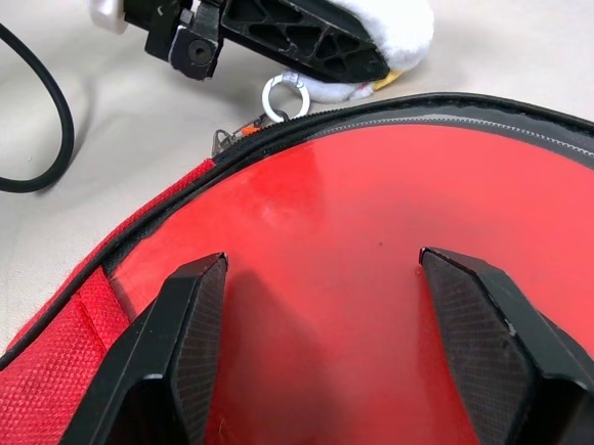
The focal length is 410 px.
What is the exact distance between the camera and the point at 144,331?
0.067 metres

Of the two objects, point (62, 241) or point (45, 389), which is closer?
point (45, 389)

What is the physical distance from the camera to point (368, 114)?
0.143m

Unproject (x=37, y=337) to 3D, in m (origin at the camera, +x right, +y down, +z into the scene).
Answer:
(-0.066, 0.029, 0.100)

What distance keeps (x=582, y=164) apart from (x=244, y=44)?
0.383 ft

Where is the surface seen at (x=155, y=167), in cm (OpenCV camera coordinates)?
(-5.5, -2.2, 15.6)

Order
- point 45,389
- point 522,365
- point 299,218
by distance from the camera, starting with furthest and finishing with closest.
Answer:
point 299,218, point 45,389, point 522,365

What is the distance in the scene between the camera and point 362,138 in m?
0.136

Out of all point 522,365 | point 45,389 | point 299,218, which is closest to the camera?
point 522,365

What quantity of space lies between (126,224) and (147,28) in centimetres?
7.0

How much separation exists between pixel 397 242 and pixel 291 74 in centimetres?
8.3

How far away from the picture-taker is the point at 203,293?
78 mm

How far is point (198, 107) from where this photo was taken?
0.563ft

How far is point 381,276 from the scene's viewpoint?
0.109 meters

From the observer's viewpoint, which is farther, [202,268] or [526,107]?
[526,107]

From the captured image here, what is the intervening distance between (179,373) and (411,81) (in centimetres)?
14.9

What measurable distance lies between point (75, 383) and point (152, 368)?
0.138 feet

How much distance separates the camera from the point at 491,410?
0.071 metres

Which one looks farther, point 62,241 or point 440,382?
point 62,241

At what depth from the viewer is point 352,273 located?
11.0 centimetres

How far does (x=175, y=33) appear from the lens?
13.5 cm

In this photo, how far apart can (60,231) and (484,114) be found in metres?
0.153

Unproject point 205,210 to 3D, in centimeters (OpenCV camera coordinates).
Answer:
(-2.8, -0.4, 12.2)
